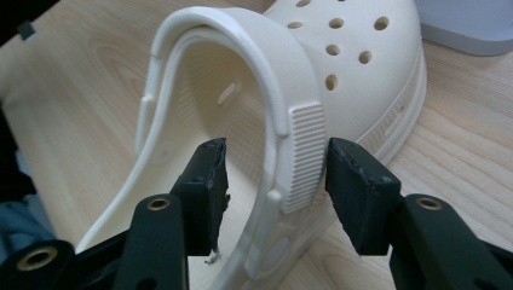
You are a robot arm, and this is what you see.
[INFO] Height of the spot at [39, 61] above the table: 0mm.
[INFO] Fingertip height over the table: 58mm.
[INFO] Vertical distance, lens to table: 161mm.
